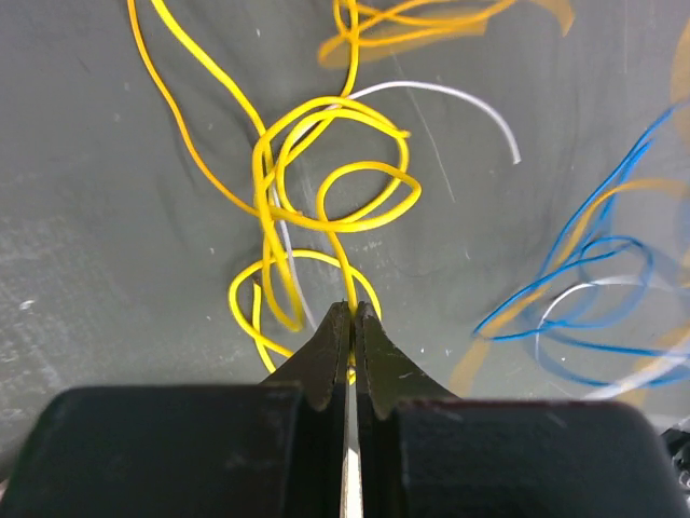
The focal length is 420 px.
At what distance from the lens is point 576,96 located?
21.3 cm

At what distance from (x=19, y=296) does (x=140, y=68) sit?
86 millimetres

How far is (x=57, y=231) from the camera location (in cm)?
14.0

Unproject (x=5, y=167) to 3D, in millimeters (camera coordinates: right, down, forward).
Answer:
(-108, -29, 130)

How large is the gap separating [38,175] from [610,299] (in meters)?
0.306

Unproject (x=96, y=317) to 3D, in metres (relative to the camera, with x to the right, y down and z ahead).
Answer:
(-0.092, 0.021, 0.152)

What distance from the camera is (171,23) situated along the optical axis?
0.136m

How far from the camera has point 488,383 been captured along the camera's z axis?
9.64 inches

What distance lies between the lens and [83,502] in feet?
0.095

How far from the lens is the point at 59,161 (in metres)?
0.135

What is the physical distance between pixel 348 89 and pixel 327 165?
31mm

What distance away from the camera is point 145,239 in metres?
0.151

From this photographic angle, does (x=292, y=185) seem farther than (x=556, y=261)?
No

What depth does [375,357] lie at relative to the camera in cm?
9.4

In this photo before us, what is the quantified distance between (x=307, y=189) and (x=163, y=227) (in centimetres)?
5.6

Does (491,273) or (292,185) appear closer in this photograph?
(292,185)
